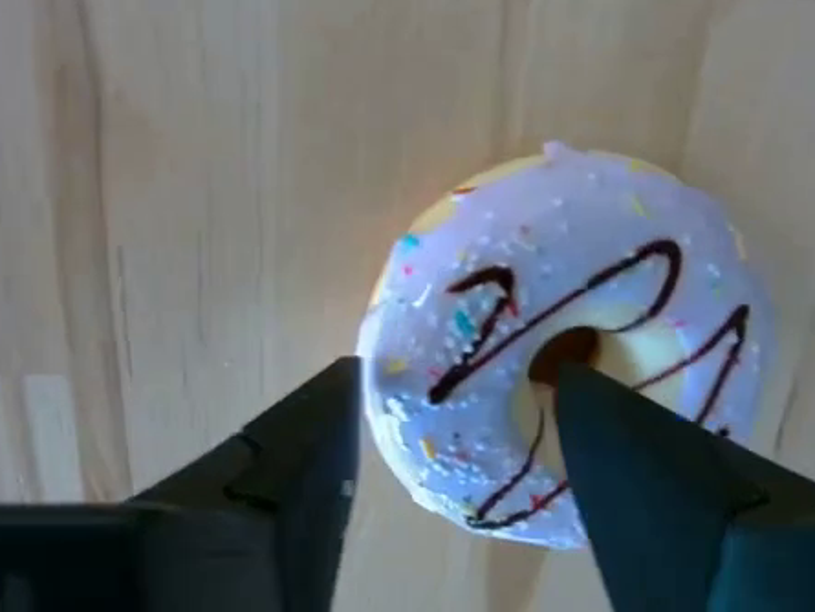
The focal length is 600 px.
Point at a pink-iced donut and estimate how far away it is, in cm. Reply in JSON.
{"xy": [652, 319], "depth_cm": 11.2}
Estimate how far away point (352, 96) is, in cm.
12.3
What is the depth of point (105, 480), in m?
0.140
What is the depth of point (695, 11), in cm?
12.8
